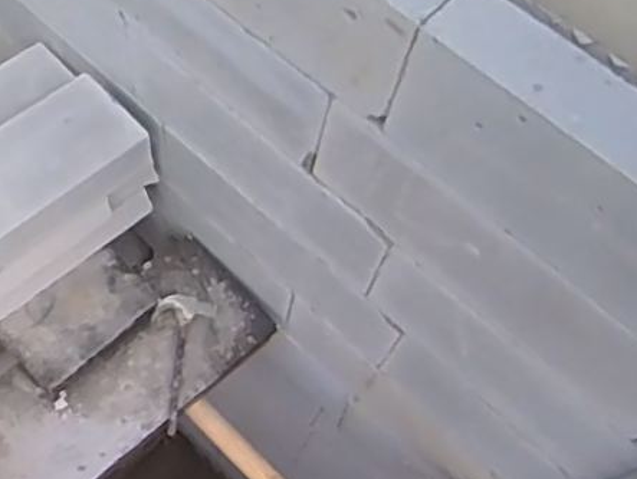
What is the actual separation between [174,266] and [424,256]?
67.5 cm

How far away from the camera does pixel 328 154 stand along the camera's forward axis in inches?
46.72

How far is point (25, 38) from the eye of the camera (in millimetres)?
1686

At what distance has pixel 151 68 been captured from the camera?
1.39 metres

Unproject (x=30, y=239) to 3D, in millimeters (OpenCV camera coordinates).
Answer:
(-514, -2, 1380)

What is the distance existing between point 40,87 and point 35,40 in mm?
109

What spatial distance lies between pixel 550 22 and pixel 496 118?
0.14 metres

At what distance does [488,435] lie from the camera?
136.5cm

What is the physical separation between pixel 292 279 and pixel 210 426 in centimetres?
34.4

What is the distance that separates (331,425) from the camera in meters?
1.89

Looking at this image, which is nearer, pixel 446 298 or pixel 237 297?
pixel 446 298

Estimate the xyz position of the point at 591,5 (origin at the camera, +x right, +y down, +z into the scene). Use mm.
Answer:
(279, -242, 917)

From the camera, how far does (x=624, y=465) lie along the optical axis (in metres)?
1.15

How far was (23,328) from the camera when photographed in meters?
1.53

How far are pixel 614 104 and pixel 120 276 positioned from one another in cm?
102.5

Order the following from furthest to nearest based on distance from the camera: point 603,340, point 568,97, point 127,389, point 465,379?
1. point 127,389
2. point 465,379
3. point 603,340
4. point 568,97

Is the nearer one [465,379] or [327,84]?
[327,84]

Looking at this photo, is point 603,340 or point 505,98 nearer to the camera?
point 505,98

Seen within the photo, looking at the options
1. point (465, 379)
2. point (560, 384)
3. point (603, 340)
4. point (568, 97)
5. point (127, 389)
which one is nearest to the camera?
point (568, 97)

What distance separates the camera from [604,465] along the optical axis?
118.5cm

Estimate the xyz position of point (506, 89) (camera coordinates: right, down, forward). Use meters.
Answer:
(0.188, -0.151, 0.877)

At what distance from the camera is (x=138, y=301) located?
1588mm

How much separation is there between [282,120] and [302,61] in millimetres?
139
